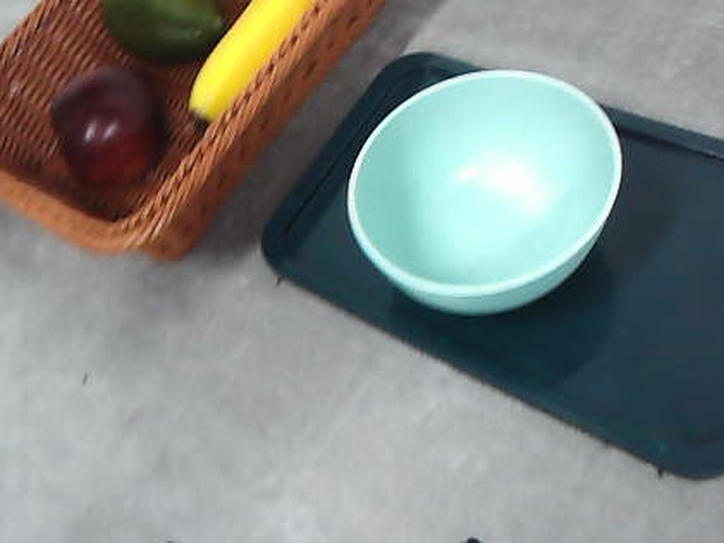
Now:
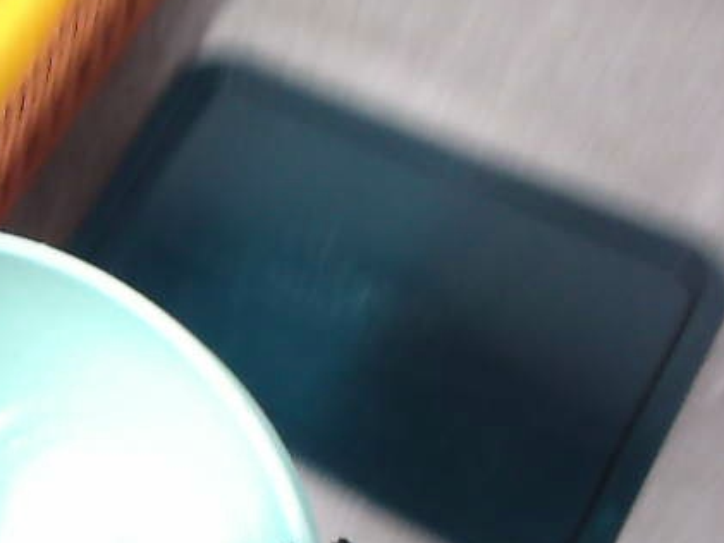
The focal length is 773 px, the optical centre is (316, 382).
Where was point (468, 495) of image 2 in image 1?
[622, 393]
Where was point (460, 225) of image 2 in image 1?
hidden
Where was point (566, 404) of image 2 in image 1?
[718, 319]
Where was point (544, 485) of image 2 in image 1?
[695, 386]
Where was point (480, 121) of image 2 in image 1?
[641, 100]
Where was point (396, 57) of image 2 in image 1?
[567, 56]
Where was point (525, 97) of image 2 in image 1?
[681, 81]
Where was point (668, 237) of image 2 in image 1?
out of view
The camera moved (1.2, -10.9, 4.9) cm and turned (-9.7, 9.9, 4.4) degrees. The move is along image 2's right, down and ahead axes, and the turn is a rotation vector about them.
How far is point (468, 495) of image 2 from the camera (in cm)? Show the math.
Match in image 1: (622, 393)
Lens distortion: small
Without the rotation = (622, 393) rotated by (9.7, -9.9, -4.4) degrees = (474, 246)
Disparity in y = 246 − 495 = -249 px
Pixels from centre = 246 − 382 = -136 px
Depth = (focal length × move down − pixels from centre × move ahead) ÷ disparity = (773 × (-10.9) − (-136) × 4.9) ÷ (-249) = (-8425.7 − (-666.4)) ÷ (-249) = -7759.3 ÷ (-249) = 31.2 cm
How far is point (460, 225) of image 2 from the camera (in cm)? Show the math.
Match in image 1: hidden, so can't triangulate
Depth ≈ 33.6 cm
